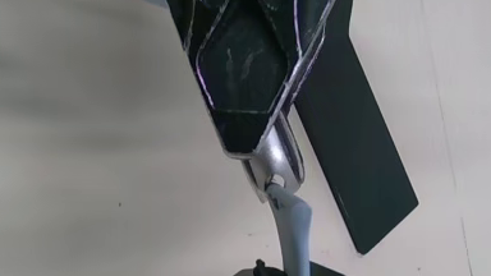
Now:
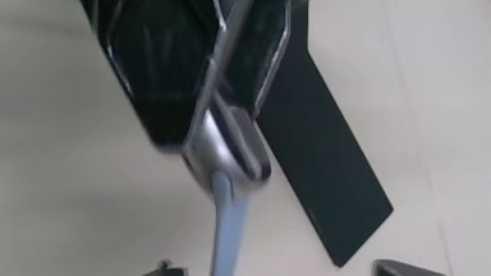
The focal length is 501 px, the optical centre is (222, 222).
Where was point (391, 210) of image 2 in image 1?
[417, 203]
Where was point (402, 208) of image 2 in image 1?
[426, 202]
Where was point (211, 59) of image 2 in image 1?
moved
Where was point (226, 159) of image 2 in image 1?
moved
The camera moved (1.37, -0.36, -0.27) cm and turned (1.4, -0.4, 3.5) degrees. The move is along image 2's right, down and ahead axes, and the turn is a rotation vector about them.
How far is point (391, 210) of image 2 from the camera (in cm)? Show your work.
Same point in image 1: (417, 203)
Lens distortion: small
Without the rotation = (417, 203) rotated by (-1.4, 0.4, -3.5) degrees = (420, 203)
Disparity in x = 420 - 391 = 29 px
Pixels from centre = 420 - 222 = 198 px
Depth = (focal length * move right - pixels from centre * move ahead) / disparity = (501 * 1.37 - 198 * (-0.27)) / 29 = (686.37 - (-53.46)) / 29 = 739.83 / 29 = 25.5 cm
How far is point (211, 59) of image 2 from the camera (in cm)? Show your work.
Same point in image 1: it moved, so can't triangulate
Estimated depth ≈ 7.4 cm
